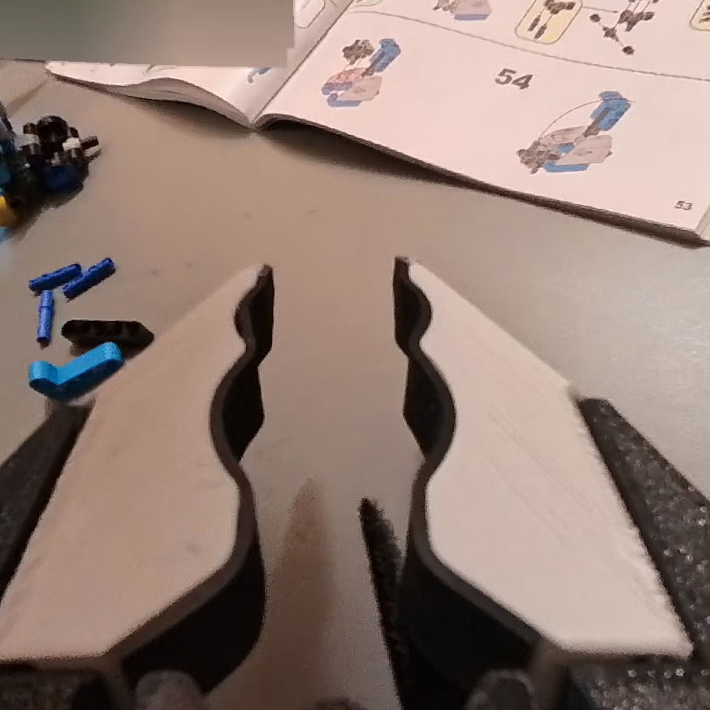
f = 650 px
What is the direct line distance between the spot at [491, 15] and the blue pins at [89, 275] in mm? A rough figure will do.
Best guess: 186 millimetres.
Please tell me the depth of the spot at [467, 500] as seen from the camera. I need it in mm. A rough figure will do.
Looks like 79 millimetres.
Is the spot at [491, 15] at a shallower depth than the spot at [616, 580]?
no
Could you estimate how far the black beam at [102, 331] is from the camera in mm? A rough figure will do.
That's 243 millimetres.
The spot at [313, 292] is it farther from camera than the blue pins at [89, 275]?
no
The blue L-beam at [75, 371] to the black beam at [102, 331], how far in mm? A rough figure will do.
Just about 18 millimetres.
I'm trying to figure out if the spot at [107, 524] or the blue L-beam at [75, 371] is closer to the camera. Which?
Pretty sure it's the spot at [107, 524].
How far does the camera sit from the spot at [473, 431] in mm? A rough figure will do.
Roughly 89 millimetres from the viewpoint.
